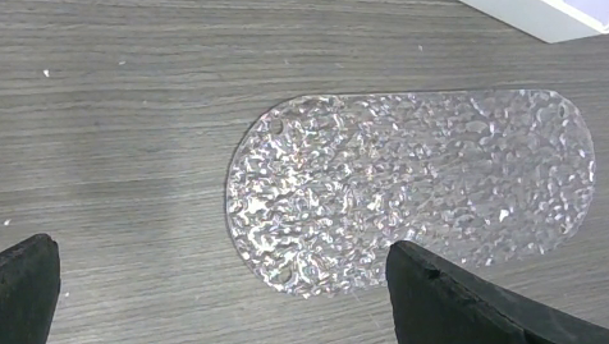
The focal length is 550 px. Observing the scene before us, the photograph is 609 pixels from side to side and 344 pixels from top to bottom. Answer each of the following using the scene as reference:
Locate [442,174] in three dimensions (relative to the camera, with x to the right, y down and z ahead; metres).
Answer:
(0.087, 0.002, 0.373)

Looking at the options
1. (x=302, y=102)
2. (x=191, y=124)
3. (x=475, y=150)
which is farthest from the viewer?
(x=475, y=150)

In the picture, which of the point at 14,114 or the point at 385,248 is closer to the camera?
the point at 14,114

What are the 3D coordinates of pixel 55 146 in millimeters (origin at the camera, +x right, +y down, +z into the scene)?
(-120, -12, 253)

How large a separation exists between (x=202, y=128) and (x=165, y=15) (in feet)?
0.199

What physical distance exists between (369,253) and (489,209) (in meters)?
0.102

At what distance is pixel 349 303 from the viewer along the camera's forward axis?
0.342 metres

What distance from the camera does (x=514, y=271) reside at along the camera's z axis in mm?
411

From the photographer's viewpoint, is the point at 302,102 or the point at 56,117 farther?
the point at 302,102

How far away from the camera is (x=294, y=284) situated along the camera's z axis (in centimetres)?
32.2

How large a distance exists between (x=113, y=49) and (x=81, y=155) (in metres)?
0.055

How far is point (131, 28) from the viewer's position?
269 mm

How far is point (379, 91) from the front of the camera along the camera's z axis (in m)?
0.346

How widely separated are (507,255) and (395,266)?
292 millimetres

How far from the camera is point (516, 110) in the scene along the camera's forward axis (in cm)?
40.4

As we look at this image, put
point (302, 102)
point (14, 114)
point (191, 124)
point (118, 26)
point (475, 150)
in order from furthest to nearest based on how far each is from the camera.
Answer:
point (475, 150) → point (302, 102) → point (191, 124) → point (118, 26) → point (14, 114)

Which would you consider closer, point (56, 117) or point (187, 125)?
point (56, 117)

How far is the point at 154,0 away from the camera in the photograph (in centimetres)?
27.4

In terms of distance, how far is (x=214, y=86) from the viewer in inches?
11.52

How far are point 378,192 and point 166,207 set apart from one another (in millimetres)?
134

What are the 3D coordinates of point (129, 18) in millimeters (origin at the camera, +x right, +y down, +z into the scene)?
(-87, -77, 268)

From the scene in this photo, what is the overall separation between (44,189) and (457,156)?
258 millimetres

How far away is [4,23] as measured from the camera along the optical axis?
9.42 inches
